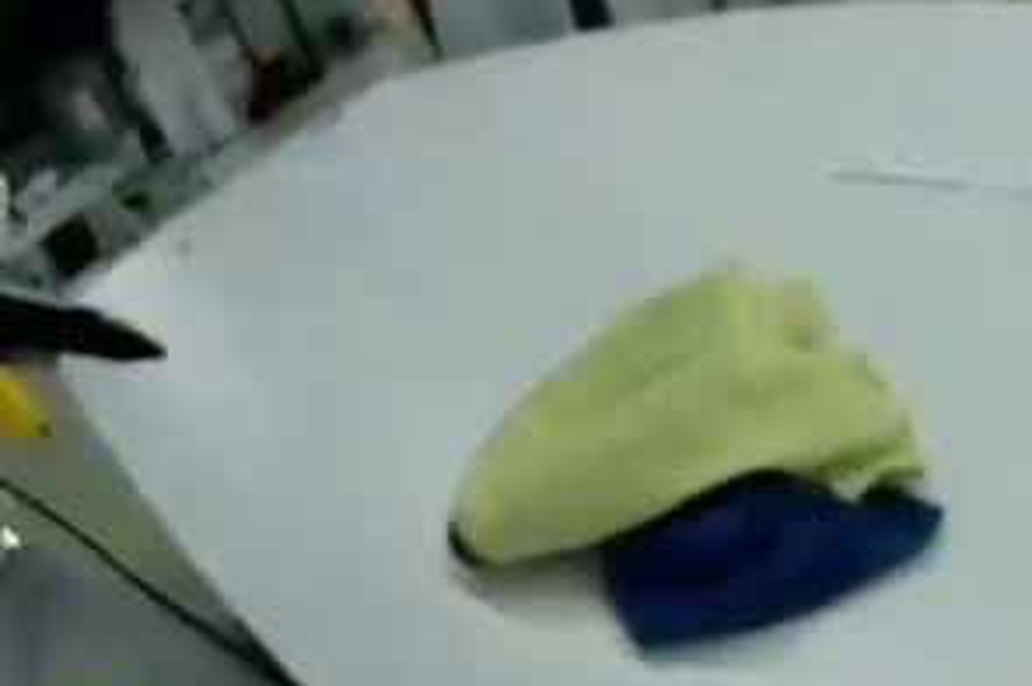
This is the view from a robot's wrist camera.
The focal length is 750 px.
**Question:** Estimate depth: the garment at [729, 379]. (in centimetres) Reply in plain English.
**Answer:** The scene depth at the garment at [729, 379] is 34.5 centimetres.

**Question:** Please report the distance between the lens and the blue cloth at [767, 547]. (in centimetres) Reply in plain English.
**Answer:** In camera coordinates, the blue cloth at [767, 547] has a depth of 31.5 centimetres.

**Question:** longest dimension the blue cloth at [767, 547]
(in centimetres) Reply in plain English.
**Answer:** Measured along its longest side, the blue cloth at [767, 547] is about 14.7 centimetres.

